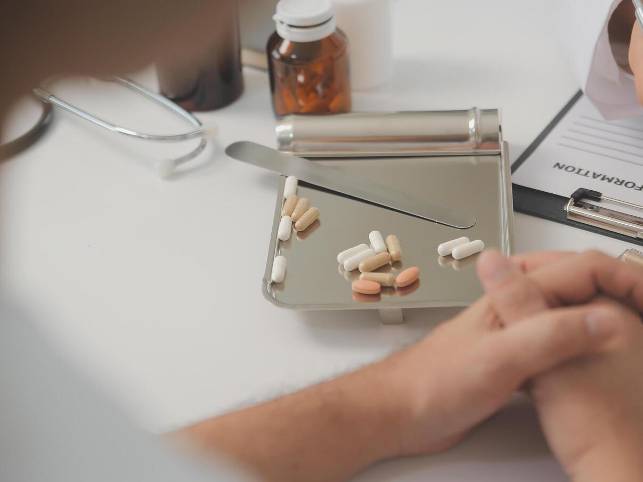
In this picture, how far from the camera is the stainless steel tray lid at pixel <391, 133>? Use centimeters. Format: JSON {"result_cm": 73.7}
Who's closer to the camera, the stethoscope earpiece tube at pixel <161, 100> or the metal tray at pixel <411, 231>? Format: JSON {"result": "metal tray"}
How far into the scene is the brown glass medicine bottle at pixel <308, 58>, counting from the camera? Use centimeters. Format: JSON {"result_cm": 76.7}
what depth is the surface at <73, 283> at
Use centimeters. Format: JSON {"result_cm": 67.4}
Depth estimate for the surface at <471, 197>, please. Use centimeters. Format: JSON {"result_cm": 70.1}
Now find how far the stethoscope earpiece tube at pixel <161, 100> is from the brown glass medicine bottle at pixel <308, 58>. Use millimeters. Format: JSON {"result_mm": 121}
